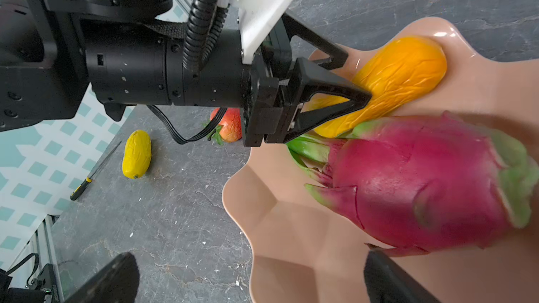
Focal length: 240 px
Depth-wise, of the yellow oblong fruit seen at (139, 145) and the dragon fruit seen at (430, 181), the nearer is the dragon fruit.
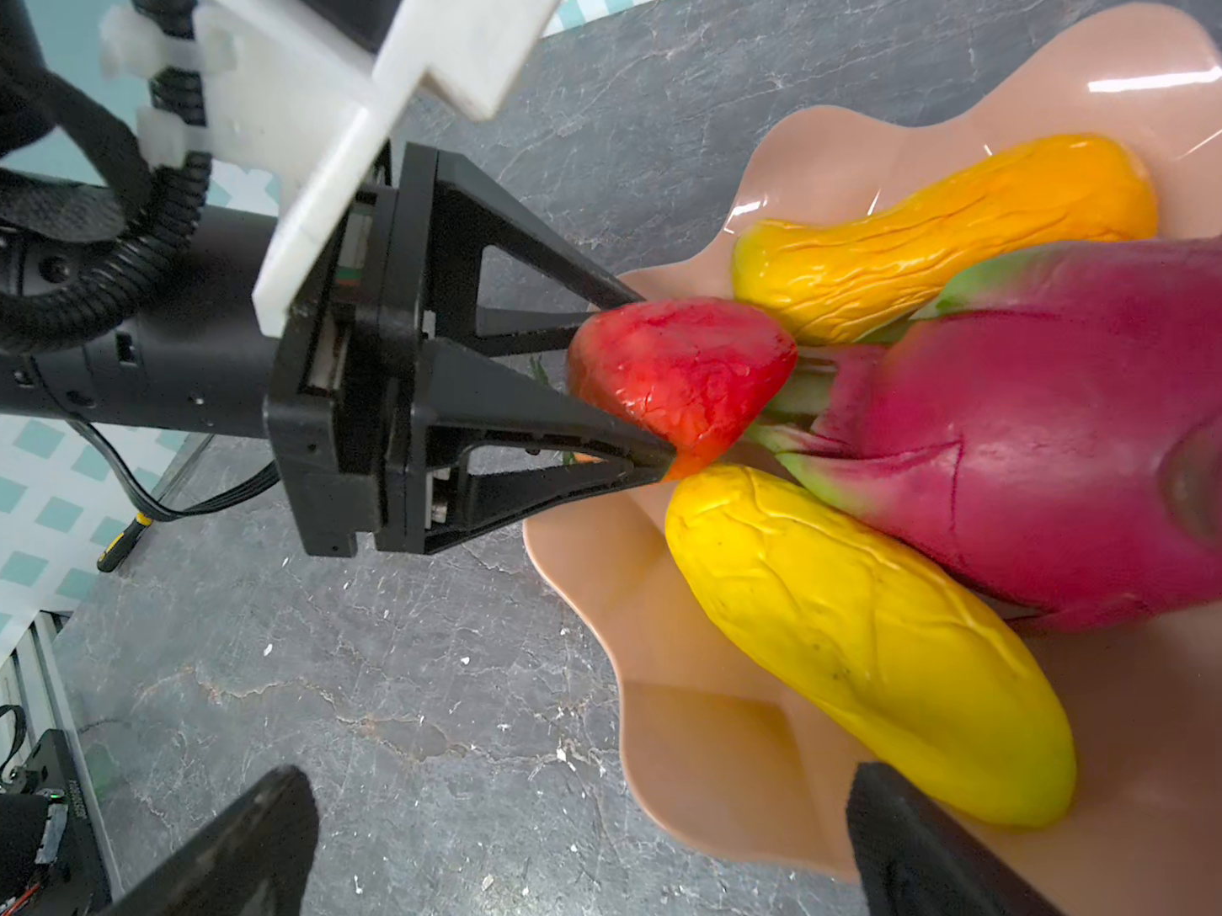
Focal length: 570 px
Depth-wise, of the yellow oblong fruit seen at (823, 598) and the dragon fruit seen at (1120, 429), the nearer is the dragon fruit.
